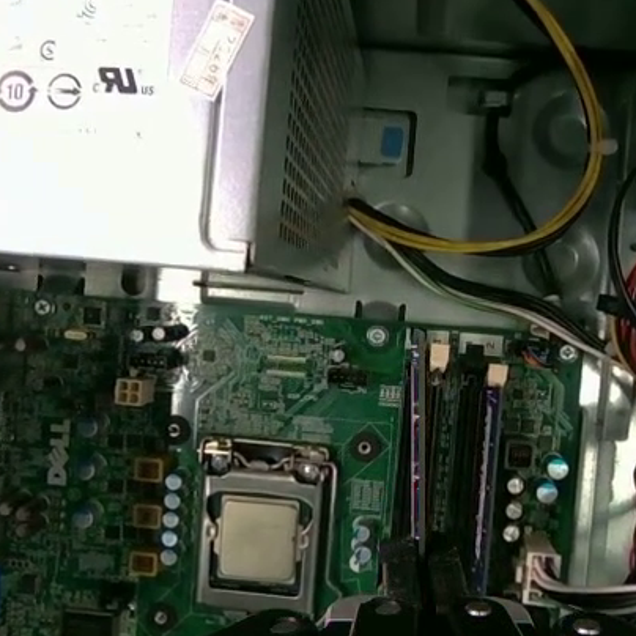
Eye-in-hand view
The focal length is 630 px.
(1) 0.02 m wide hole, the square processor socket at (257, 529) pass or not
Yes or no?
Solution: No
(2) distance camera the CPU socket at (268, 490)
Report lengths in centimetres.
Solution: Around 23.7 cm
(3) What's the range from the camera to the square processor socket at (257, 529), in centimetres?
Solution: Around 23.7 cm
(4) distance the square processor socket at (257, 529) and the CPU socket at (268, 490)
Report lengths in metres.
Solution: Around 0.016 m
